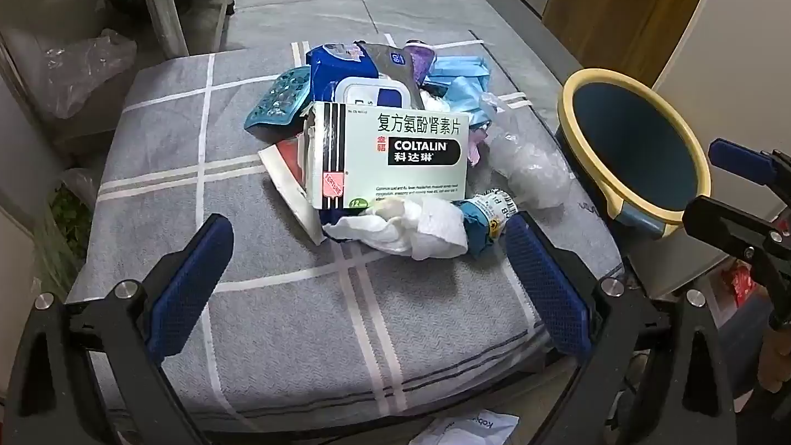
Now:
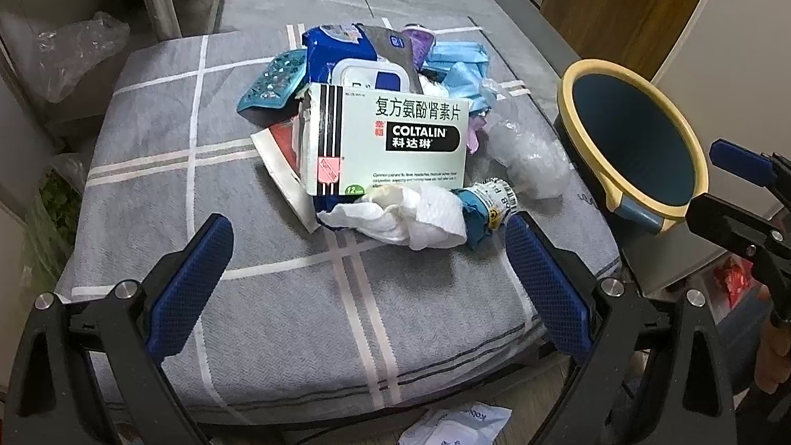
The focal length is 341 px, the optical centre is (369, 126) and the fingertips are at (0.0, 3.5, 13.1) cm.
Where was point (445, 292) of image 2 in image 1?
[448, 301]
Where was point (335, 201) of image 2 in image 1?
[340, 214]
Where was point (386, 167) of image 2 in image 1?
[389, 180]
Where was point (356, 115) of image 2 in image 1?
[359, 131]
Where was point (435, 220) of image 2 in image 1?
[436, 230]
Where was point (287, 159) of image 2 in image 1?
[293, 174]
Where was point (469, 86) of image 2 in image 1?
[469, 100]
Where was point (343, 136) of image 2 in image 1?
[346, 151]
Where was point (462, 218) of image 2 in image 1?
[463, 229]
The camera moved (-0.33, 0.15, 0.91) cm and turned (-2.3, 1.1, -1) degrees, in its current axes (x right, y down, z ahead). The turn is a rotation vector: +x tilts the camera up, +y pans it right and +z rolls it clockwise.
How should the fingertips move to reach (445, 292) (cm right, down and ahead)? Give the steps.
Match in image 1: (448, 301)
Lens distortion: too large to triangulate
Estimated depth ≈ 23.3 cm
Right of the camera ≈ 5.8 cm
Down from the camera ≈ 12.7 cm
Offset = (right, down, depth) - fingertips = (5.8, 12.7, 23.3) - (0.0, 3.5, 13.1) = (5.8, 9.2, 10.2) cm
Would the fingertips close on that exact spot? no
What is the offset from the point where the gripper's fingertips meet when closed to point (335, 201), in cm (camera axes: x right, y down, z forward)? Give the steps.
Match in image 1: (340, 214)
Lens distortion: small
Without the rotation = (340, 214) rotated by (2.3, -1.1, 1) degrees = (332, 199)
Disparity in x = 332 - 335 = -3 px, too small to triangulate
Estimated depth ≈ 21.4 cm
Right of the camera = (x - centre x) × depth / focal length = (335 - 369) × 21.4 / 341 = -2.1 cm
Down from the camera = (y - centre y) × depth / focal length = (201 - 126) × 21.4 / 341 = 4.7 cm
Offset = (right, down, depth) - fingertips = (-2.1, 4.7, 21.4) - (0.0, 3.5, 13.1) = (-2.1, 1.2, 8.3) cm
Would the fingertips close on that exact spot? no
